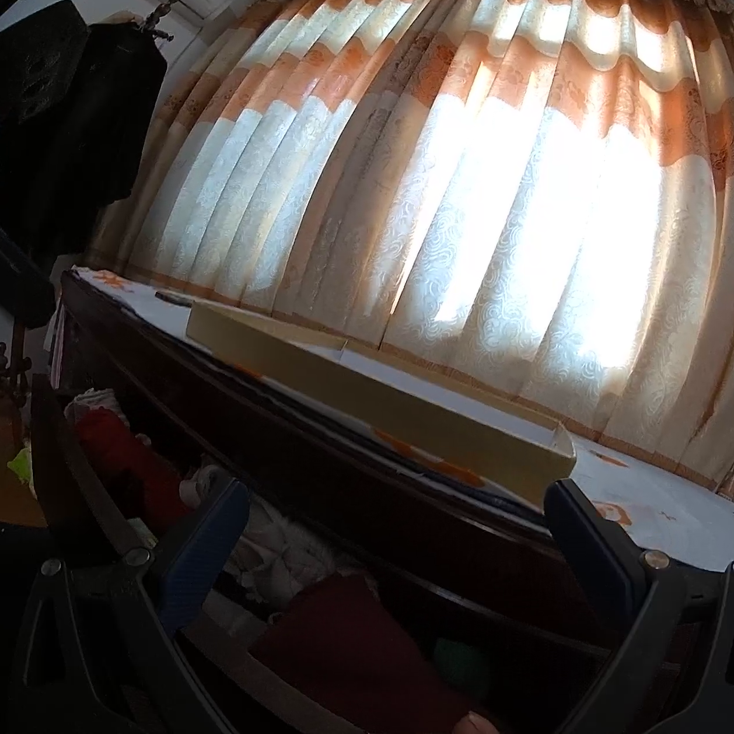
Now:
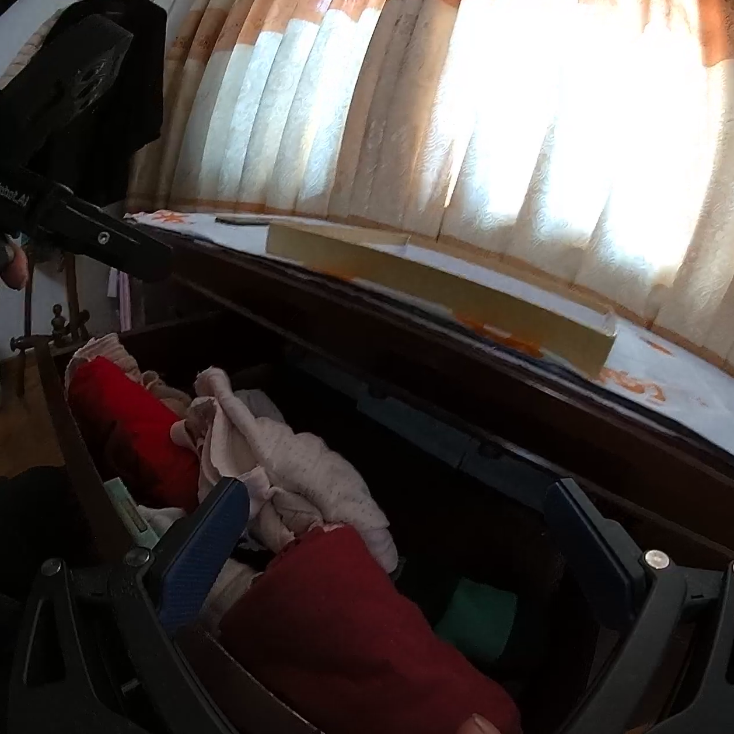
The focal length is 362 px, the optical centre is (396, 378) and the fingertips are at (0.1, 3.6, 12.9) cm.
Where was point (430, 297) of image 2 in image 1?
[349, 408]
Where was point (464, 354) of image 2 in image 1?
[382, 481]
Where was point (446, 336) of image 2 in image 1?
[361, 456]
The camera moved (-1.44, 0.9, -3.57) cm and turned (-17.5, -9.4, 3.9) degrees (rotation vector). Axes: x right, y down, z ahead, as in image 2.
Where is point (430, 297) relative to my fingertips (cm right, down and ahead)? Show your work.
In image 1: (349, 408)
Lens distortion: small
With the camera's turn undone = (349, 408) rotated by (17.5, 9.4, -3.9) degrees = (407, 297)
Disparity in x = 407 - 430 = -23 px
Pixels from centre = 407 - 396 = 11 px
Depth = (focal length · move right - pixels from centre · move ahead) / disparity = (362 · (-1.44) - 11 · (-3.57)) / (-23) = (-521.28 - (-39.27)) / (-23) = -482.01 / (-23) = 21.0 cm
Right of the camera = (x - centre x) · depth / focal length = (430 - 396) · 21.0 / 362 = 2.0 cm
Down from the camera = (y - centre y) · depth / focal length = (297 - 378) · 21.0 / 362 = -4.7 cm
Offset = (right, down, depth) - fingertips = (2.0, -4.7, 21.0) - (0.1, 3.6, 12.9) = (1.9, -8.3, 8.1) cm
Is that point where the fingertips would close? no
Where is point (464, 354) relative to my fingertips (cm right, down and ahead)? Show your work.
In image 1: (382, 481)
Lens distortion: small
With the camera's turn undone = (382, 481) rotated by (17.5, 9.4, -3.9) degrees = (445, 367)
Disparity in x = 445 - 464 = -19 px
Pixels from centre = 445 - 396 = 49 px
Depth = (focal length · move right - pixels from centre · move ahead) / disparity = (362 · (-1.44) - 49 · (-3.57)) / (-19) = (-521.28 - (-174.93)) / (-19) = -346.35 / (-19) = 18.2 cm
Right of the camera = (x - centre x) · depth / focal length = (464 - 396) · 18.2 / 362 = 3.4 cm
Down from the camera = (y - centre y) · depth / focal length = (354 - 378) · 18.2 / 362 = -1.2 cm
Offset = (right, down, depth) - fingertips = (3.4, -1.2, 18.2) - (0.1, 3.6, 12.9) = (3.3, -4.8, 5.3) cm
Is that point where the fingertips would close? no
